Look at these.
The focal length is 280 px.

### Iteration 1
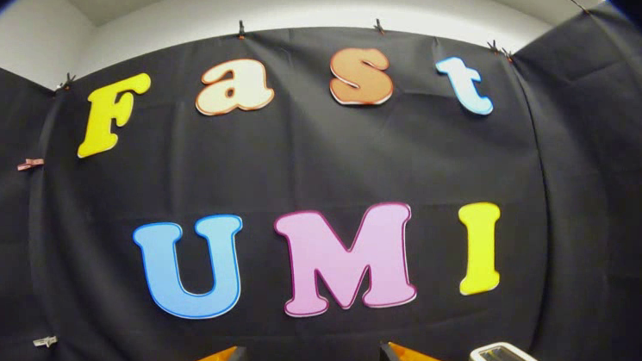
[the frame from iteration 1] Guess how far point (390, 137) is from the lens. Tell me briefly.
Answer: About 31.0 inches from the camera.
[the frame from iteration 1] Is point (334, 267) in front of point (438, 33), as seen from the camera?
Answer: yes

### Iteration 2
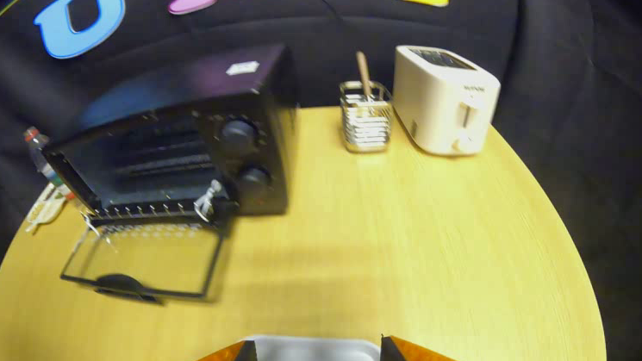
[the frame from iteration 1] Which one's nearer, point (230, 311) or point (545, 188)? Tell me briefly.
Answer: Point (230, 311), I think.
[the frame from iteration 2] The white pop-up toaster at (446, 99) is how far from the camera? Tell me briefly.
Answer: Somewhere near 15.1 inches.
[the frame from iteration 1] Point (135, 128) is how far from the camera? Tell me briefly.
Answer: 30.1 inches, roughly.
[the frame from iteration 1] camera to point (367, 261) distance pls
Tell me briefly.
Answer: 26.7 inches, roughly.
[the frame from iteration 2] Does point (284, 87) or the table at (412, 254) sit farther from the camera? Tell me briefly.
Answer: Point (284, 87) is further away.
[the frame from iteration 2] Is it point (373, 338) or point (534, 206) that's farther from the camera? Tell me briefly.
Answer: Point (534, 206) sits farther back.
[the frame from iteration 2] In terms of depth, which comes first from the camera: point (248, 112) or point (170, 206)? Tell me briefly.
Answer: I'd say point (248, 112).
